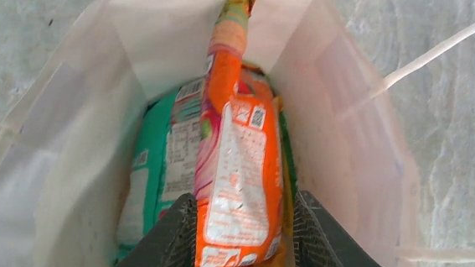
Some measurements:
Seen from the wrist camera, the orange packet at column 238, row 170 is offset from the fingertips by 3mm left.
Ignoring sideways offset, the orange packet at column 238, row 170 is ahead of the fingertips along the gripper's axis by 87mm.
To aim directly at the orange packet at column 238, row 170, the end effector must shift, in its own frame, down.
